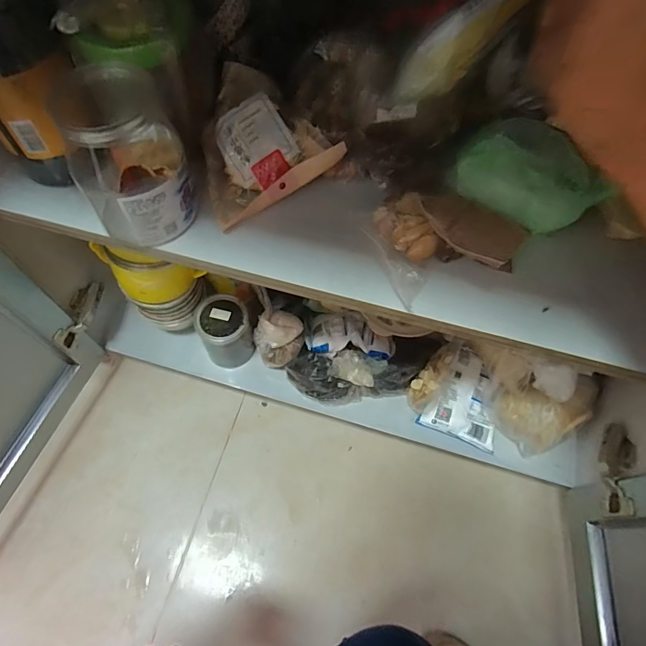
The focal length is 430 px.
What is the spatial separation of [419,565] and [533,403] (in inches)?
11.97

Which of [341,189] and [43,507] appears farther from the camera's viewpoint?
[43,507]

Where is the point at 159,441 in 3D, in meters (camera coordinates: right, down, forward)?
(-0.285, 0.204, 0.712)

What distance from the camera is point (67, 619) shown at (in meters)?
0.59

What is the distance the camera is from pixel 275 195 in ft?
1.42

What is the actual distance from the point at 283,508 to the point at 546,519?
423 millimetres

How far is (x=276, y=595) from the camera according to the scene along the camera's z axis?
25.04 inches

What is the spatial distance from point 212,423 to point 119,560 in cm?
24.5

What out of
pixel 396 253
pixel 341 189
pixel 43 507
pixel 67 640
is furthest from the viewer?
pixel 43 507

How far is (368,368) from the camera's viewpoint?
0.66 meters

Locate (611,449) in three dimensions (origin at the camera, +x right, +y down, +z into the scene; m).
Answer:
(0.368, 0.163, 0.582)

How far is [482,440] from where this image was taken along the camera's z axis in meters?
0.67

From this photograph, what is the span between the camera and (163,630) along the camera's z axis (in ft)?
1.96

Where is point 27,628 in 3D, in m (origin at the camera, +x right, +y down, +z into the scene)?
(-0.428, 0.441, 0.581)

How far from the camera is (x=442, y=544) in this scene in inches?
27.15

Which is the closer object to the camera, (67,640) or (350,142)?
(350,142)

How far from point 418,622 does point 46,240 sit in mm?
758

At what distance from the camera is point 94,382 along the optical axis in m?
0.75

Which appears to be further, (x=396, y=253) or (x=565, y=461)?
(x=565, y=461)

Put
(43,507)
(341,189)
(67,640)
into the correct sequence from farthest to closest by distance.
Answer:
(43,507) → (67,640) → (341,189)

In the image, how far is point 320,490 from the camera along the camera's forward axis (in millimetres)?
709

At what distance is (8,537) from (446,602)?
685 mm

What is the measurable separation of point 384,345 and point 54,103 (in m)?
0.51
